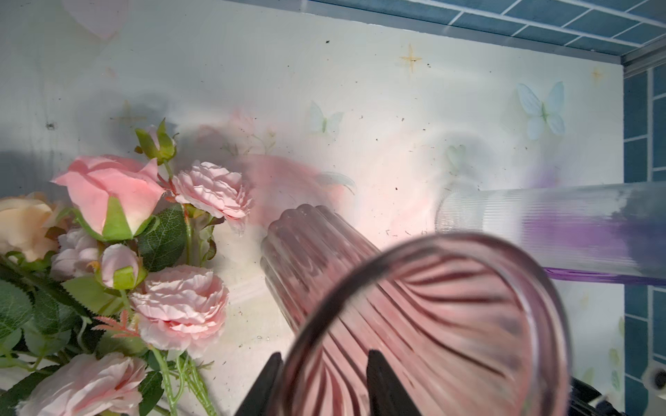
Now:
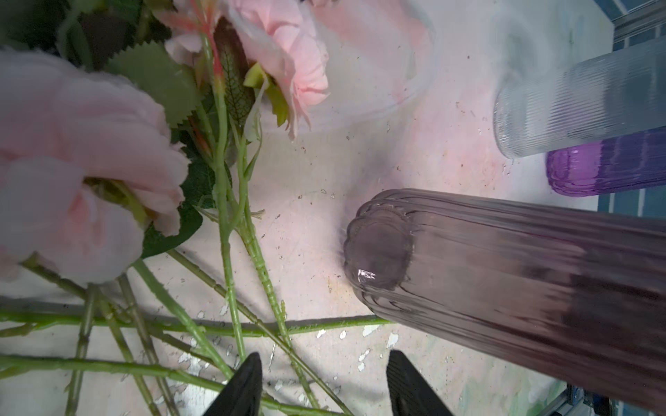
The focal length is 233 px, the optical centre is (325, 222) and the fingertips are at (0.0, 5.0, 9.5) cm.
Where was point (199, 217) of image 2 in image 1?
[161, 389]
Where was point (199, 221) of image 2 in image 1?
[161, 391]
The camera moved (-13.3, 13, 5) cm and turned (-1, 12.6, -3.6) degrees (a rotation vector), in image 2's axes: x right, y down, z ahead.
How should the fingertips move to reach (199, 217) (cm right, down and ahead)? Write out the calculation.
Match in image 1: (161, 389)
Lens distortion: small, but non-square pixels can throw off triangulation
Estimated depth ≈ 12.9 cm
Right of the camera = (x − centre x) × depth ÷ focal length = (199 − 325) × 12.9 ÷ 233 = -7.0 cm
Down from the camera = (y − centre y) × depth ÷ focal length = (217 − 222) × 12.9 ÷ 233 = -0.3 cm
From the fingertips = (right, down, depth) − fingertips = (-7.0, -0.3, 12.9) − (0.0, 5.0, 9.5) = (-7.0, -5.3, 3.4) cm
Would the fingertips close on that exact spot? no
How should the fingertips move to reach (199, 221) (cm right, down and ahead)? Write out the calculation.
Match in image 1: (161, 391)
Lens distortion: small, but non-square pixels can throw off triangulation
Estimated depth ≈ 12.8 cm
Right of the camera = (x − centre x) × depth ÷ focal length = (199 − 325) × 12.8 ÷ 233 = -6.9 cm
Down from the camera = (y − centre y) × depth ÷ focal length = (221 − 222) × 12.8 ÷ 233 = -0.1 cm
From the fingertips = (right, down, depth) − fingertips = (-6.9, -0.1, 12.8) − (0.0, 5.0, 9.5) = (-6.9, -5.1, 3.3) cm
Would the fingertips close on that exact spot? no
